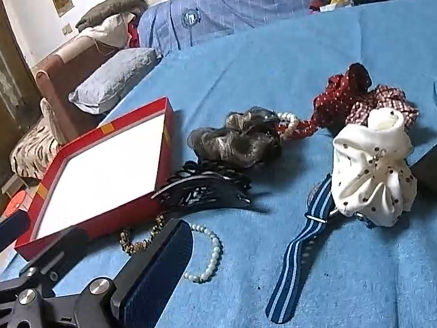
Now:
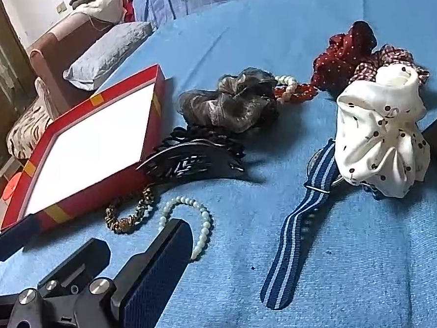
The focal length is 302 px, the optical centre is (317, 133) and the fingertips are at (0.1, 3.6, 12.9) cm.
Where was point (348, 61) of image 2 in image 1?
[345, 101]
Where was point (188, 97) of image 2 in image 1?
[198, 134]
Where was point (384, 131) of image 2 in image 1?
[374, 168]
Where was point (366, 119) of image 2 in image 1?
[358, 159]
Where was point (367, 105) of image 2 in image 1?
[359, 146]
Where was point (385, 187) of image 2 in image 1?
[375, 217]
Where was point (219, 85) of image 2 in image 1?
[226, 121]
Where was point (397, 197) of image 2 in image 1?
[386, 226]
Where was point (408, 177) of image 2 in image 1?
[395, 208]
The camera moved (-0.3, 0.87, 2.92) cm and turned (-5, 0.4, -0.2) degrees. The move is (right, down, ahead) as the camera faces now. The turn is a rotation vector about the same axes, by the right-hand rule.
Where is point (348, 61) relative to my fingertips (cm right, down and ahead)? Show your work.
In image 1: (345, 101)
Lens distortion: too large to triangulate
Depth ≈ 30.0 cm
Right of the camera ≈ 3.2 cm
Down from the camera ≈ -7.3 cm
Offset = (right, down, depth) − fingertips = (3.2, -7.3, 30.0) − (0.1, 3.6, 12.9) = (3.1, -10.9, 17.1) cm
Between the fingers? no
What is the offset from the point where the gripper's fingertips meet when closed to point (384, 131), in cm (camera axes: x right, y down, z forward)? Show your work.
In image 1: (374, 168)
Lens distortion: small
Without the rotation = (374, 168) rotated by (5, -0.4, 0.2) degrees = (371, 142)
Parallax in x = 371 − 384 = -13 px
Pixels from centre = 371 − 317 = 54 px
Depth = (focal length × move right − pixels from centre × move ahead) / parallax = (302 × (-0.3) − 54 × 2.92) / (-13) = (-90.6 − 157.68) / (-13) = -248.28 / (-13) = 19.1 cm
Right of the camera = (x − centre x) × depth / focal length = (384 − 317) × 19.1 / 302 = 4.2 cm
Down from the camera = (y − centre y) × depth / focal length = (131 − 133) × 19.1 / 302 = -0.1 cm
Offset = (right, down, depth) − fingertips = (4.2, -0.1, 19.1) − (0.1, 3.6, 12.9) = (4.1, -3.7, 6.2) cm
Between the fingers? no
